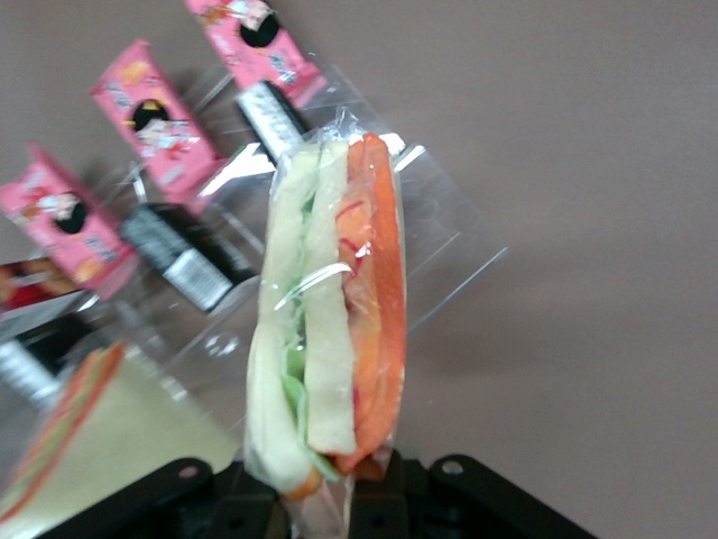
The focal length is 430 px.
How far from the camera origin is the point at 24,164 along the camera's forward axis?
0.399 metres

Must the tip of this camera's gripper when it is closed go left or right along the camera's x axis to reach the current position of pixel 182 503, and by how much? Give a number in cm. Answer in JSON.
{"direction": "left", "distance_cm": 3.1}

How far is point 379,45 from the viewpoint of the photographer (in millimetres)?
368

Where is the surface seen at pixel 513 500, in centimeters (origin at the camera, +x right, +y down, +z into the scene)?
(3.1, 4.8, 9.0)

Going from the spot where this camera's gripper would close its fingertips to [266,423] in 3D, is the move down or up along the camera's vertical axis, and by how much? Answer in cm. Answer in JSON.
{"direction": "up", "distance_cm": 1.8}

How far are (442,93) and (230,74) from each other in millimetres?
185

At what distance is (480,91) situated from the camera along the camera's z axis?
1.205 ft

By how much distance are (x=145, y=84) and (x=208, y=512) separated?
0.330 meters

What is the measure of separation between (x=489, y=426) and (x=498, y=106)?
287mm

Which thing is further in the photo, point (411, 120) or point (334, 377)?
point (411, 120)

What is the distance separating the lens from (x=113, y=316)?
40.6 centimetres

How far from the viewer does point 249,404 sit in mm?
101

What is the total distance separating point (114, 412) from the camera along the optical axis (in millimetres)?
200

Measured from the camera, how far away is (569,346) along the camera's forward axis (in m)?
0.386

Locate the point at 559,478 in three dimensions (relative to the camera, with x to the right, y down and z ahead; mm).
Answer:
(182, 195, 400)

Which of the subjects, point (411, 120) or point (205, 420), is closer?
point (205, 420)

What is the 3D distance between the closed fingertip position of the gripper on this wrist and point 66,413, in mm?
137

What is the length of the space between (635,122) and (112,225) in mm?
440

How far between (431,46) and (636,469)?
0.422m

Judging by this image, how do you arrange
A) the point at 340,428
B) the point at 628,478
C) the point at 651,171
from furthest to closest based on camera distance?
the point at 628,478 → the point at 651,171 → the point at 340,428

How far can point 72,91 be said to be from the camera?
38.9 centimetres

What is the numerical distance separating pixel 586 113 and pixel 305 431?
373 mm

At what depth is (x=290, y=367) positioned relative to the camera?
0.341 feet

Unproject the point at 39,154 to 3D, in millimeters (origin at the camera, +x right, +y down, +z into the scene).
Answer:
(-256, -92, 339)

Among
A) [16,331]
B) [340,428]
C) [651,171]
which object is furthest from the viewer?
[651,171]

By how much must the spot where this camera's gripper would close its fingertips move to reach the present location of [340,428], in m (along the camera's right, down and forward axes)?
(0.004, -0.017, -0.057)

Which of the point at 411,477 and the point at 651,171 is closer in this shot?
the point at 411,477
